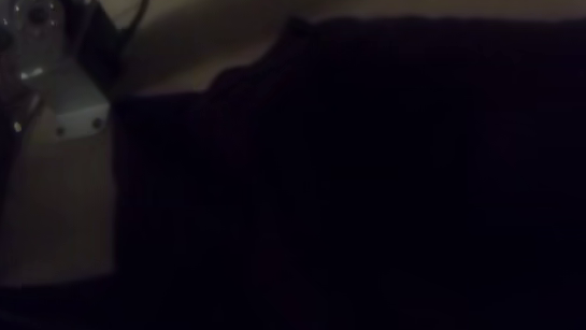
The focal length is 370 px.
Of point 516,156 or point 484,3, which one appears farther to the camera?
point 484,3

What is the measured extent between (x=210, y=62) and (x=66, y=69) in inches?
4.29

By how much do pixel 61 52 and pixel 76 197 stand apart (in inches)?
4.04

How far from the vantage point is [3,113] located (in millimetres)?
276

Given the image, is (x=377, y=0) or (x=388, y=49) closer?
(x=388, y=49)

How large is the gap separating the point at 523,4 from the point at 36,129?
0.433 metres

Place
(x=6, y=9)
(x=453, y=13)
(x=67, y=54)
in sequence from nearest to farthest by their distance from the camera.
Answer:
(x=6, y=9) → (x=67, y=54) → (x=453, y=13)

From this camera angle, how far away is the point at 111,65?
0.854 feet

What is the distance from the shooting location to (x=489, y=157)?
0.187 m

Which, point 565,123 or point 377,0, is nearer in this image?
point 565,123

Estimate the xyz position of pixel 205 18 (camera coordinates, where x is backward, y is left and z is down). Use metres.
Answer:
(-0.287, 0.073, -0.122)

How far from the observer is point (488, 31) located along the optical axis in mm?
233

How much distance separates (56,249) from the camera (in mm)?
213

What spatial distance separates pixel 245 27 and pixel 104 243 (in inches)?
7.42

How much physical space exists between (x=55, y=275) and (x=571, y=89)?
37.3cm

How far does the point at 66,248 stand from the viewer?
21.3cm

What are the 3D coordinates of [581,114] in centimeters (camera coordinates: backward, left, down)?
(-18.7, -18.9, -3.3)

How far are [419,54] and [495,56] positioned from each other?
0.055 metres

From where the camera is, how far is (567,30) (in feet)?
0.748

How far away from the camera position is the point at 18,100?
11.08 inches

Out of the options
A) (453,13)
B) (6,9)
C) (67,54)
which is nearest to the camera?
(6,9)

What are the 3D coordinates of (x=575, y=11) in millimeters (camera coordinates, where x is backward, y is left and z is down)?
(-237, -253, -138)

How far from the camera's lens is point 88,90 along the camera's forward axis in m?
0.243
